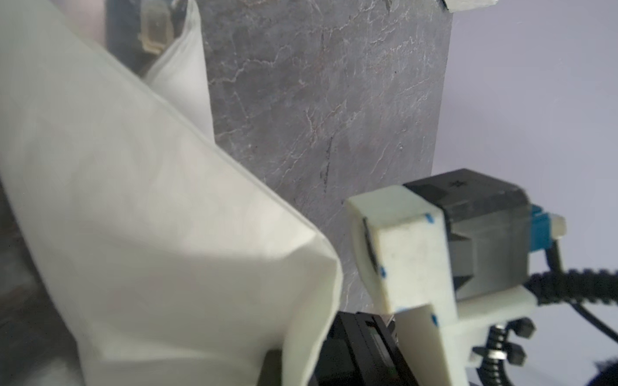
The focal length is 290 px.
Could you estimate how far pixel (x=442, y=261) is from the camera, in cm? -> 8.7cm
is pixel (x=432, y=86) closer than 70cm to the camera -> yes
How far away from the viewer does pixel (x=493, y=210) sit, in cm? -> 8.6cm
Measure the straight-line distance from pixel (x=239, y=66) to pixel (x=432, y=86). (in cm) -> 35.8cm
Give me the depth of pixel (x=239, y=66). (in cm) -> 12.3cm
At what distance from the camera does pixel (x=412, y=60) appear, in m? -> 0.319m
